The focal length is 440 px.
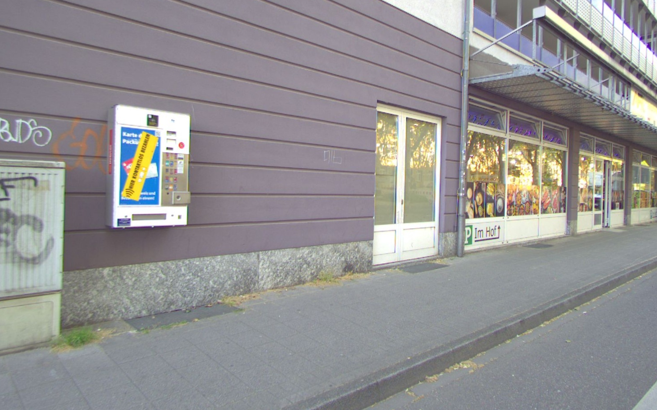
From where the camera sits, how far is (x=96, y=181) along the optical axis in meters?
3.90

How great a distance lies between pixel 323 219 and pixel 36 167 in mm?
3328

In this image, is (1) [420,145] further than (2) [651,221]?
No

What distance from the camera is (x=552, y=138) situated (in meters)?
14.0

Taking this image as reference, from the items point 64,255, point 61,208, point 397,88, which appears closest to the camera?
point 61,208

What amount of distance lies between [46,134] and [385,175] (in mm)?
4666

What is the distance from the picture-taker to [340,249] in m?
6.11

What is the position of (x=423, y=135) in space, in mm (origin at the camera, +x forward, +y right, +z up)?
(7617, 1644, 1162)

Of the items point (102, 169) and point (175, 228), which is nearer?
point (102, 169)

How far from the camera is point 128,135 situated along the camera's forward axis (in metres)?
3.81

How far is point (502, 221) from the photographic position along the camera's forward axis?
974 centimetres

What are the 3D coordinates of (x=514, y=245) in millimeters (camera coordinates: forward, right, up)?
(9694, 4027, -851)

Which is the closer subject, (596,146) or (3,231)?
(3,231)

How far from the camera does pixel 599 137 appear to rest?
48.7 feet

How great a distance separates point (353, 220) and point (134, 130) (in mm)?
3229

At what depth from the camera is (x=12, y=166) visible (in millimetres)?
3187

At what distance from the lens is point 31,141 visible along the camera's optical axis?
3.52m

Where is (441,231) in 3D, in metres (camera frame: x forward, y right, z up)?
(8.05, 2.05, -0.46)

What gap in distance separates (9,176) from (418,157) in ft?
19.3

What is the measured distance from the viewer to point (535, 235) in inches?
433

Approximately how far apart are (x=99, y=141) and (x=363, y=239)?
372 cm

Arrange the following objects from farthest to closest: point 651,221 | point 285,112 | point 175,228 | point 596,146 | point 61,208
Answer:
point 651,221 > point 596,146 > point 285,112 > point 175,228 > point 61,208

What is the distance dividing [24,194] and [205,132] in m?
1.79
